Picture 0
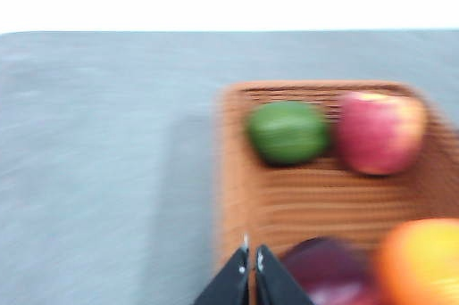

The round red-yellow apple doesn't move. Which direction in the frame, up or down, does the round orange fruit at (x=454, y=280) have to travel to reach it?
up
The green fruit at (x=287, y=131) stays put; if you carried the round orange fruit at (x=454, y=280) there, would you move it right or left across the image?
left
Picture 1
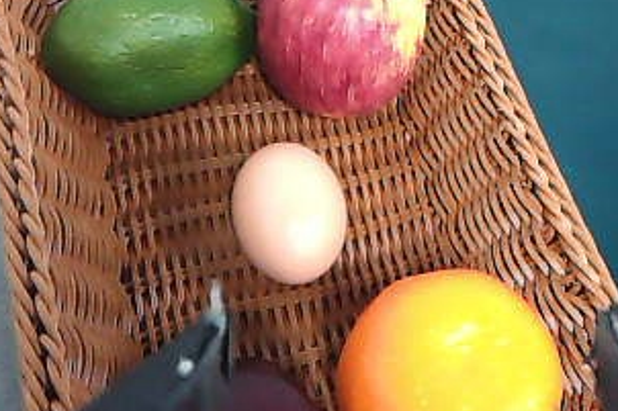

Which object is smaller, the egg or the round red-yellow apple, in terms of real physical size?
egg
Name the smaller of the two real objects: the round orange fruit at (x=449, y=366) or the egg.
egg
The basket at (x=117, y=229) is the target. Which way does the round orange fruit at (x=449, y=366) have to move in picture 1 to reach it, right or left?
left
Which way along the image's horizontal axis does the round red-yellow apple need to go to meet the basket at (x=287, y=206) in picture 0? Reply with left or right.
left
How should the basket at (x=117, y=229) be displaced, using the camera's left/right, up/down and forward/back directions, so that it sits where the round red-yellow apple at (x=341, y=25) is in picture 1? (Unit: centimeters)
right by 8.8, up by 8.0 and back by 0.6
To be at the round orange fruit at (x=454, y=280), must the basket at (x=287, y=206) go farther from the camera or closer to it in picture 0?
closer
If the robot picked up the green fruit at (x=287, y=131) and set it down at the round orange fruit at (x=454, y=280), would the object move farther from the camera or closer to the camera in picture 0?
closer
